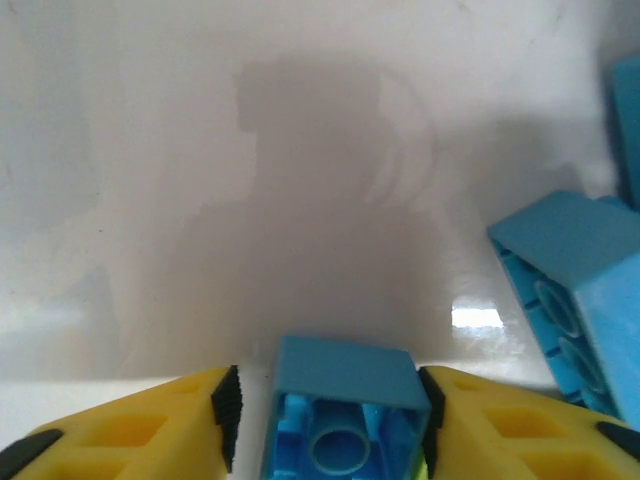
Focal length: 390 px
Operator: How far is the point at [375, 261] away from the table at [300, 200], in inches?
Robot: 0.9 inches or so.
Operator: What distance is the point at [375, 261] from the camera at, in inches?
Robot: The depth is 3.6 inches.
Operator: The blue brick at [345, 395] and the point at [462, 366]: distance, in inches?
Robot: Best guess: 1.7 inches.
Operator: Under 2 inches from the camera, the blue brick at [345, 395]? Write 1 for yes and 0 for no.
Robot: 0
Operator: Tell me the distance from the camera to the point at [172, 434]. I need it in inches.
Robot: Roughly 2.4 inches from the viewpoint.
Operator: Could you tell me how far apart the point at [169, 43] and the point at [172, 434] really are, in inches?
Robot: It comes to 2.8 inches.
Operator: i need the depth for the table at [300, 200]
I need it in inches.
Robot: Around 3.4 inches.
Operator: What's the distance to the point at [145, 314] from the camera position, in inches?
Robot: Around 3.7 inches.
